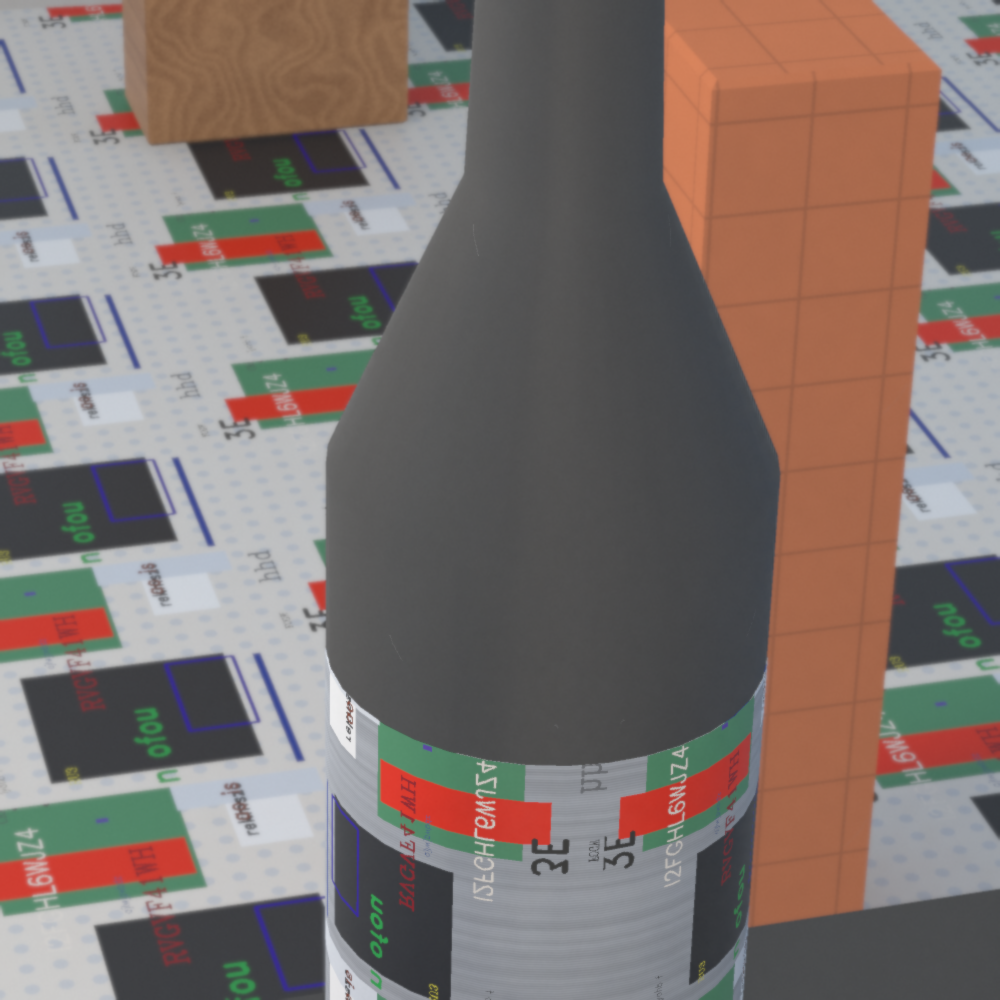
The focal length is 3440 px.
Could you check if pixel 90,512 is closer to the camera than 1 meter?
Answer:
no
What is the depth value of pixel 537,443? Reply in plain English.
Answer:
It's about 0.54 meters away.
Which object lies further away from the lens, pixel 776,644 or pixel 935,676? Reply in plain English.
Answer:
Pixel 935,676, it's more distant.
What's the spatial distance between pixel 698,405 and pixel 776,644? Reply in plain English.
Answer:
They're about 1.42 meters apart.
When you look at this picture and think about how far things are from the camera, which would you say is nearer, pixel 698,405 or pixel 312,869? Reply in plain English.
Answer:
That's pixel 698,405.
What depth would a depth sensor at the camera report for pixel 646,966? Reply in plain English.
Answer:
Estimated at 0.59 meters.
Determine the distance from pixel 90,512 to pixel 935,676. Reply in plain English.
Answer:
I'd say 0.64 meters.
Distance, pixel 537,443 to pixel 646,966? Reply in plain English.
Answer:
Roughly 0.10 meters.
